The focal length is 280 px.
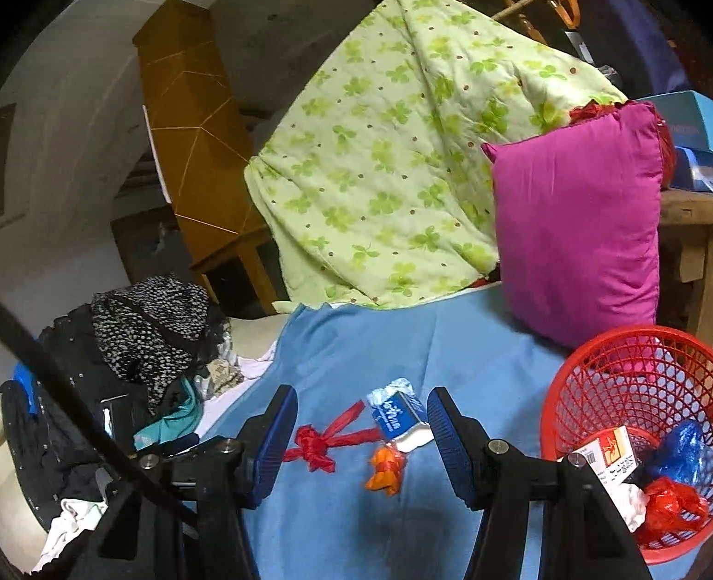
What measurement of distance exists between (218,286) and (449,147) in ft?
3.87

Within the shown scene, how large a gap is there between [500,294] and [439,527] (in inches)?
24.68

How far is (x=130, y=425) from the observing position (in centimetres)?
19.2

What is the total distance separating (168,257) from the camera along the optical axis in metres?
3.90

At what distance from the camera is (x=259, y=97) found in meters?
3.00

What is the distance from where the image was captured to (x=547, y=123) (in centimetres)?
43.8

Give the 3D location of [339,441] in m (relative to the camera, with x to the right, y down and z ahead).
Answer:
(-0.028, 0.245, 0.413)

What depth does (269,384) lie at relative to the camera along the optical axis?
0.72 m

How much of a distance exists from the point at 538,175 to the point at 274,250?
1178 millimetres

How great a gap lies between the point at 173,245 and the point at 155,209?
0.86 meters

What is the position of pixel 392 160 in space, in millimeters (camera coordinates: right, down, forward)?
(138, -513, 1031)

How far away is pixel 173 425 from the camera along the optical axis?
57.9 cm

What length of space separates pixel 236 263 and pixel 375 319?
0.73 m

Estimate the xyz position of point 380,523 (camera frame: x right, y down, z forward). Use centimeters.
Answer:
(2.8, 27.3, 25.0)

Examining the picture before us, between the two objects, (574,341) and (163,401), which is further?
(163,401)

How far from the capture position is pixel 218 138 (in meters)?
1.12

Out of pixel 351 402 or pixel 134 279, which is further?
pixel 134 279

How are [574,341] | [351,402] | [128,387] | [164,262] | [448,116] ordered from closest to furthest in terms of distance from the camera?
[574,341] → [351,402] → [128,387] → [448,116] → [164,262]

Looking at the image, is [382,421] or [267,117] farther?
[267,117]

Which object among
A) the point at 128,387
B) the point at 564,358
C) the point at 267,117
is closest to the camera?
the point at 564,358

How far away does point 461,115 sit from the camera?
67.5 centimetres

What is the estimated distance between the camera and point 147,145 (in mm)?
2552

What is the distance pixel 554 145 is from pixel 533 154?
52 mm
